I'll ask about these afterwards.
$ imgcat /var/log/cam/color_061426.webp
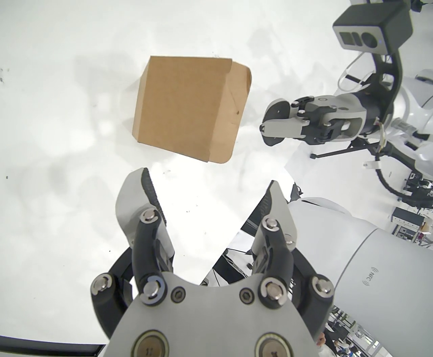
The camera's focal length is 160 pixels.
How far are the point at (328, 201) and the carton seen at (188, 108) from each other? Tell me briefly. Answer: 48.5 cm or so.
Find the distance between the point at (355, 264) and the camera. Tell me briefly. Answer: Maybe 31.0 cm.
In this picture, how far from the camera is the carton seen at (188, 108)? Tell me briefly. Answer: Roughly 14.2 cm from the viewpoint.
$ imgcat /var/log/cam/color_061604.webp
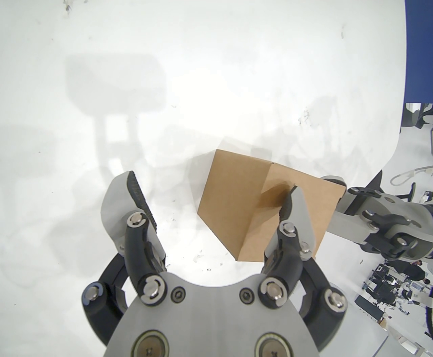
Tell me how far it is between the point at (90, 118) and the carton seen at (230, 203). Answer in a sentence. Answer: I get 13.2 cm.
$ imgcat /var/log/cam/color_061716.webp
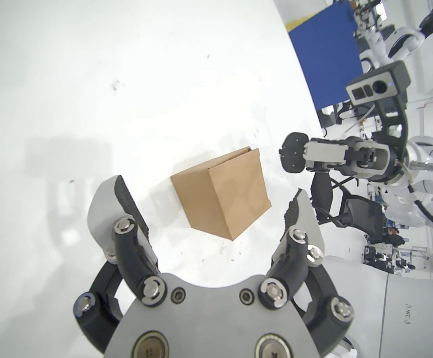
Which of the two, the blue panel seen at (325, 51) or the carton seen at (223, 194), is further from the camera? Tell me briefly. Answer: the blue panel
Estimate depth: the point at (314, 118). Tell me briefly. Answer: 58.7 cm, roughly.
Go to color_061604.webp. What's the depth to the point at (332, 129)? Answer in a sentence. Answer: That's 26.6 cm.
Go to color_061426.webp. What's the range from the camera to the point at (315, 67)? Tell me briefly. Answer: Somewhere near 35.0 cm.
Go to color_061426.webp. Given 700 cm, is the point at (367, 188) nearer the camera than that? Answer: Yes
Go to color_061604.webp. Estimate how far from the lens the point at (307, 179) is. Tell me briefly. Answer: 13.0 cm, roughly.
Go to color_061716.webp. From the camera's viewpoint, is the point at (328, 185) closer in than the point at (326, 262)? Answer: No
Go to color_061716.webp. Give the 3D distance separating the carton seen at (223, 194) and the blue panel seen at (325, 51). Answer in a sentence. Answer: My estimate is 149.6 cm.
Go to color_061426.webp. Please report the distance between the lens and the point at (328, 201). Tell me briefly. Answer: Maybe 45.1 cm.
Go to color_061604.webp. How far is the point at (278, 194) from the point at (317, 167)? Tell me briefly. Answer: ~21.1 cm
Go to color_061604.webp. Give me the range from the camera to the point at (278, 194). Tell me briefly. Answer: Maybe 12.2 cm.
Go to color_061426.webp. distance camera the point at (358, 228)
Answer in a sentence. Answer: Its depth is about 34.7 cm.
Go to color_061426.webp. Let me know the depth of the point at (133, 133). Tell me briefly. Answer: Maybe 19.3 cm.
